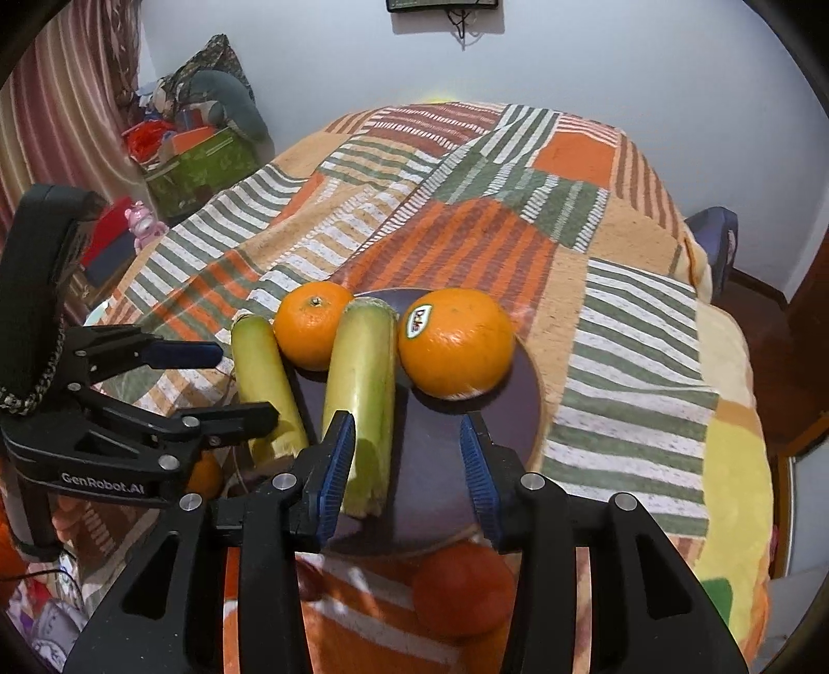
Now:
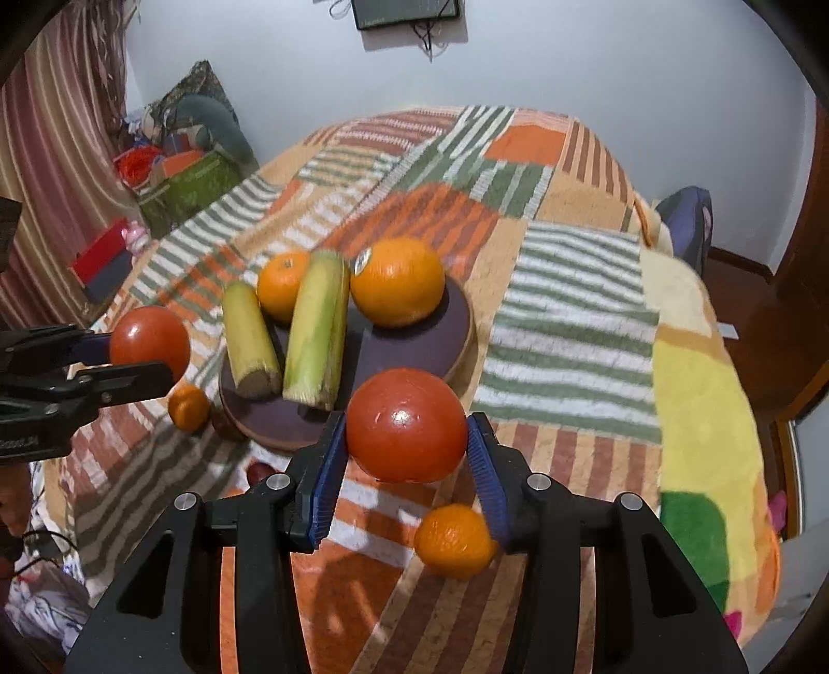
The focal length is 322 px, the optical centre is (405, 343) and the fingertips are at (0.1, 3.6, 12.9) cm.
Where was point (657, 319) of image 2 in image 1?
[716, 400]
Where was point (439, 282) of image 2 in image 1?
[509, 356]
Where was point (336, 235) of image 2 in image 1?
[369, 254]
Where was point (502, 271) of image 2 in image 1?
[565, 328]
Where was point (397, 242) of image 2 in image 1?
[462, 299]
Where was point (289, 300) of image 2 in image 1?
[317, 351]
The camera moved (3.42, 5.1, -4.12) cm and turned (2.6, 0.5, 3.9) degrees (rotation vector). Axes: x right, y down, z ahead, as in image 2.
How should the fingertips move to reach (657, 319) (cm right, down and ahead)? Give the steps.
Match in image 1: (716, 400)
Lens distortion: too large to triangulate
Depth: about 18.2 cm
Right of the camera: about 18.6 cm
Down from the camera: about -1.8 cm
From the fingertips = (right, down, depth) - fingertips = (18.6, -1.8, 18.2) - (0.1, 3.6, 12.9) = (18.5, -5.4, 5.3) cm
Between the fingers? no
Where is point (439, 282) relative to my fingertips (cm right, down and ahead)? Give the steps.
Match in image 1: (509, 356)
Lens distortion: small
Corrected for the turn = (509, 356) rotated by (-2.6, -0.5, -3.9) degrees = (507, 364)
Disparity in y = 364 - 282 = 82 px
Pixels from centre = 364 - 343 = 21 px
Depth = (focal length * move down - pixels from centre * move ahead) / disparity = (322 * 5.1 - 21 * (-4.12)) / 82 = (1642.2 - (-86.52)) / 82 = 1728.72 / 82 = 21.1 cm
Right of the camera = (x - centre x) * depth / focal length = (439 - 405) * 21.1 / 322 = 2.2 cm
Down from the camera = (y - centre y) * depth / focal length = (282 - 343) * 21.1 / 322 = -4.0 cm
From the fingertips = (right, down, depth) - fingertips = (2.2, -4.0, 21.1) - (0.1, 3.6, 12.9) = (2.1, -7.6, 8.2) cm
Between the fingers? no
